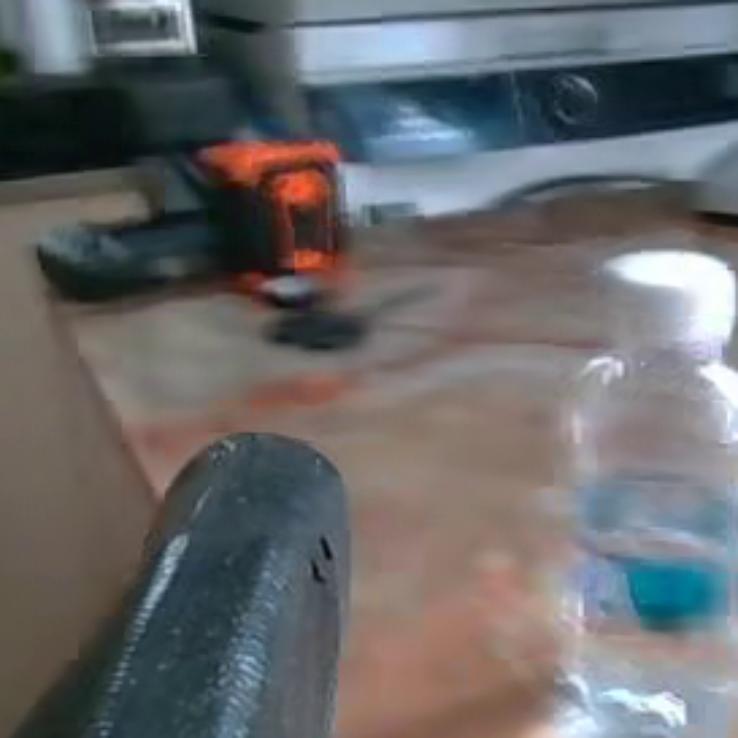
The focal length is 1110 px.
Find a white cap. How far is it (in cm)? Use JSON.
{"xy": [674, 296], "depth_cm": 27.6}
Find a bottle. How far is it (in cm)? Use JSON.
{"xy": [669, 428], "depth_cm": 28.3}
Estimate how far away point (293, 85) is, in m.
0.930
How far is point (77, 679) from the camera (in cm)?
6.5
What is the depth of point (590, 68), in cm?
101.5
